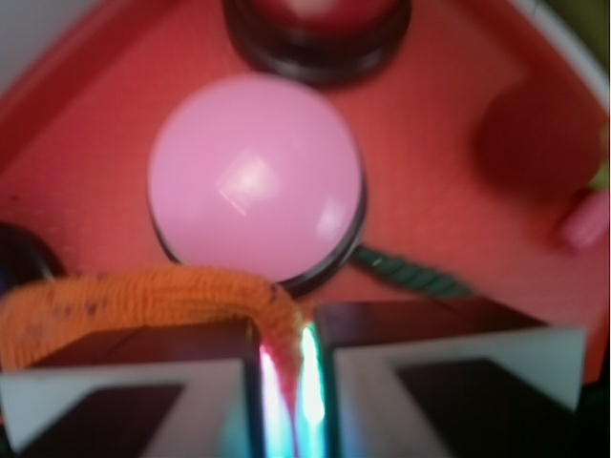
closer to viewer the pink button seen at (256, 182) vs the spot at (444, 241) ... pink button seen at (256, 182)
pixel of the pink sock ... no pink sock visible
